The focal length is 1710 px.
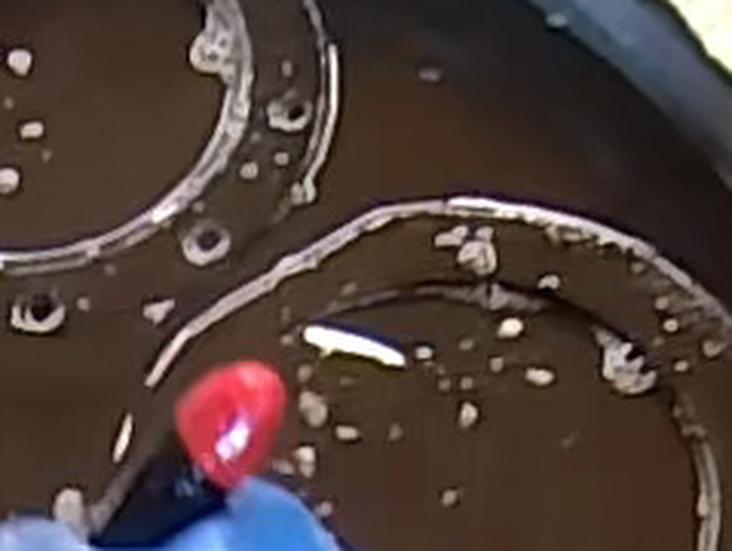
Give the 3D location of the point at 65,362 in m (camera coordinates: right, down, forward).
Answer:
(-0.103, 0.030, 0.581)

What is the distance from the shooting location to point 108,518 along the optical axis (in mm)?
444

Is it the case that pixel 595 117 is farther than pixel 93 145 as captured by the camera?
Yes

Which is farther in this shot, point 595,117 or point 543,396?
point 595,117

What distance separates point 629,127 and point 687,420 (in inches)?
6.82

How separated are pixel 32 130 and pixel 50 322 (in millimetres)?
85

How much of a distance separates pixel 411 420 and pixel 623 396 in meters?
0.071

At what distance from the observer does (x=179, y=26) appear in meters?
0.659

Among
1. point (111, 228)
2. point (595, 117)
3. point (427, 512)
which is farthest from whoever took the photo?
point (595, 117)

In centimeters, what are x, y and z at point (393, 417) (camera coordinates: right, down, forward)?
(0.9, 4.7, 56.8)

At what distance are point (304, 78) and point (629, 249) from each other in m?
0.140

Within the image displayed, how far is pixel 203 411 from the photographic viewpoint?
413mm

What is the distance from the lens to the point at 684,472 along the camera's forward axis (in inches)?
22.00

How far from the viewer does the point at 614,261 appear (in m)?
0.600

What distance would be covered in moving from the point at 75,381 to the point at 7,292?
0.043m

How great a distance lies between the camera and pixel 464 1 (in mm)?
728

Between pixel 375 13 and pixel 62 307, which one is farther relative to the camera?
pixel 375 13

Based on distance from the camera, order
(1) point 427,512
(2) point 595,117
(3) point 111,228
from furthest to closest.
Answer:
(2) point 595,117 > (3) point 111,228 > (1) point 427,512

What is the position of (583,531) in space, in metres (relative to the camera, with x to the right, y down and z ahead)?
(0.069, 0.082, 0.547)

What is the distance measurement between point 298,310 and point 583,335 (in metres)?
0.098

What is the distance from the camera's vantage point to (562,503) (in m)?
0.553

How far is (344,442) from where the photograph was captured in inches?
22.15

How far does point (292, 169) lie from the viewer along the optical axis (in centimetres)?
62.7
